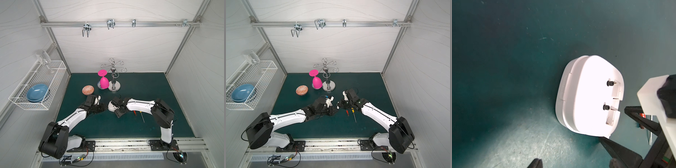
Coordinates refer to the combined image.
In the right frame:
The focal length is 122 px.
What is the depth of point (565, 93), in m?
0.134
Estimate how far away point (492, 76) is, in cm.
10.3
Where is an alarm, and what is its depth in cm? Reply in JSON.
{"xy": [584, 97], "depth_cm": 13.1}
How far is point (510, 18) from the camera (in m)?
0.108
